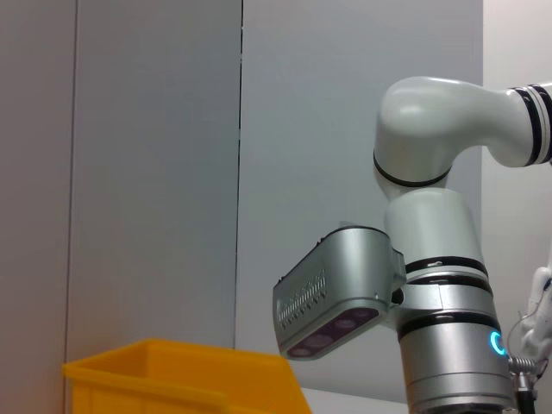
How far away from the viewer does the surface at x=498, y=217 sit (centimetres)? 244.1 centimetres
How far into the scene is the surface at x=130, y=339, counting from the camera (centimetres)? 66.1 centimetres
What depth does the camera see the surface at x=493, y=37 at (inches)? 95.0 inches
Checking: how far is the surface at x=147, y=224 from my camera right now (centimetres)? 68.8 centimetres
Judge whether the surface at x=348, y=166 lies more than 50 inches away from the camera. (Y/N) N
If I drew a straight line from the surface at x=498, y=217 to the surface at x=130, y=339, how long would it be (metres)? 2.166 metres
